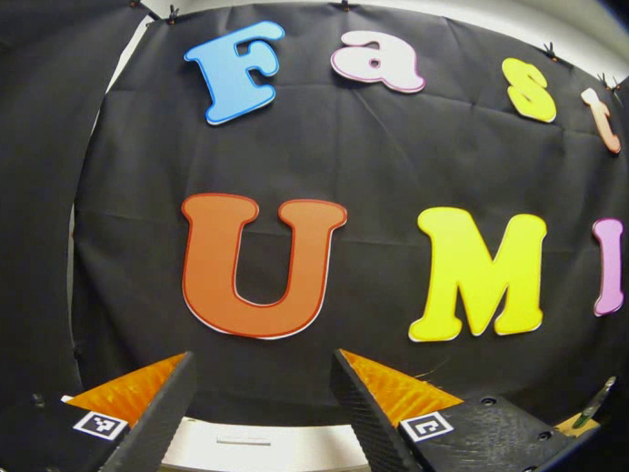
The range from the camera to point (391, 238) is 57.0 centimetres.
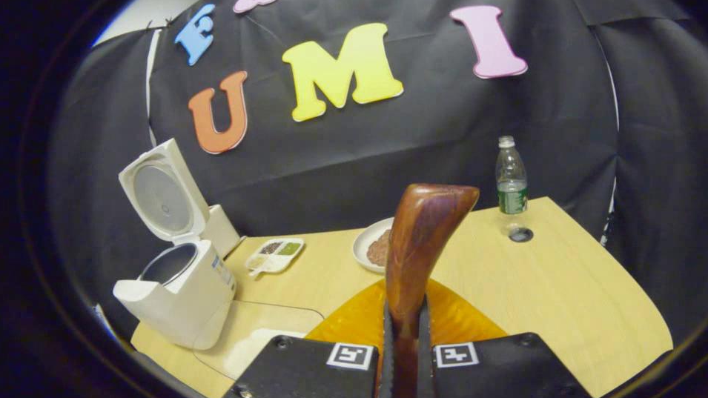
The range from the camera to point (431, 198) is 7.9 centimetres.
